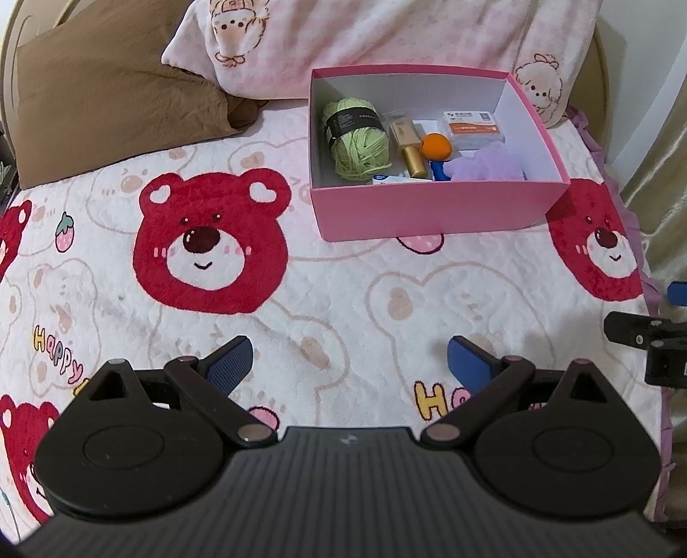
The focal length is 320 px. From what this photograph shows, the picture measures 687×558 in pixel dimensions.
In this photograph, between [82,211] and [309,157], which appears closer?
[309,157]

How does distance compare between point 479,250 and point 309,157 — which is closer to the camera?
point 309,157

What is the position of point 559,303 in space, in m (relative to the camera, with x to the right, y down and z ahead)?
(0.265, 0.047, 0.333)

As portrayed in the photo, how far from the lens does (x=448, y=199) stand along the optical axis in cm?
30.7

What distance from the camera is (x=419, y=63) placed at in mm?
400

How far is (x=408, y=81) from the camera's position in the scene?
381 mm

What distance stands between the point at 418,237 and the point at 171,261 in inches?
12.43

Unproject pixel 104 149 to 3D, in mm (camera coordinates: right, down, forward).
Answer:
(-426, -205, 421)

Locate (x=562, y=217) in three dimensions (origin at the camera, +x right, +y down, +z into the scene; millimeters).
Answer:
(306, -68, 376)

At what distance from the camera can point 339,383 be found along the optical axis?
0.309m

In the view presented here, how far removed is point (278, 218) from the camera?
396 millimetres

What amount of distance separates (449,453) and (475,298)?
1.051 ft

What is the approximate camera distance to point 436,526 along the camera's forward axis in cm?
3.4

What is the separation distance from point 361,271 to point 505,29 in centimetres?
41.3

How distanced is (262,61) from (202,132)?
0.143 meters

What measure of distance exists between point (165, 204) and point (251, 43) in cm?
26.1

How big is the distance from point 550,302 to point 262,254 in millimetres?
358

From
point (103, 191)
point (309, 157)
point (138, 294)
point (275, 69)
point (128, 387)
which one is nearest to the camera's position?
point (128, 387)

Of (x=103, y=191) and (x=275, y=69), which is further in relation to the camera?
(x=103, y=191)

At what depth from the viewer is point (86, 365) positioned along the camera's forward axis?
305 millimetres

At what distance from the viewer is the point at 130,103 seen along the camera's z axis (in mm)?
385

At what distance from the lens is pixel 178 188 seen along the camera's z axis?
0.420m

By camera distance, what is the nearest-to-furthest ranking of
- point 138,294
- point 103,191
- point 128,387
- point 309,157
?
point 128,387 → point 309,157 → point 138,294 → point 103,191
